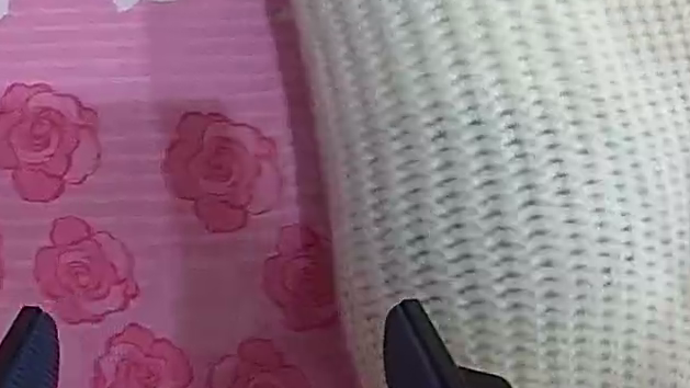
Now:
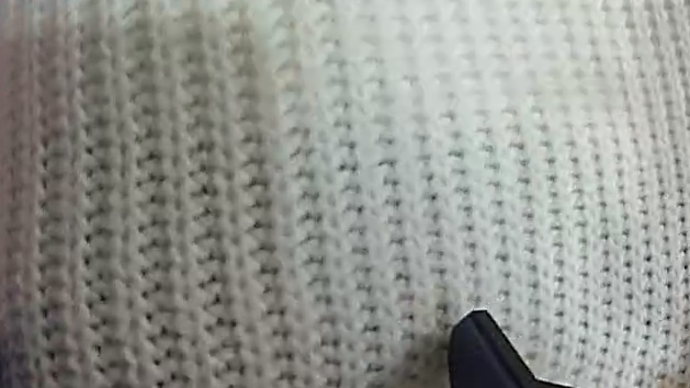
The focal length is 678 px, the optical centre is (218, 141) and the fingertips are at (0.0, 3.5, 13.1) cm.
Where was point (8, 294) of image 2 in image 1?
[357, 260]
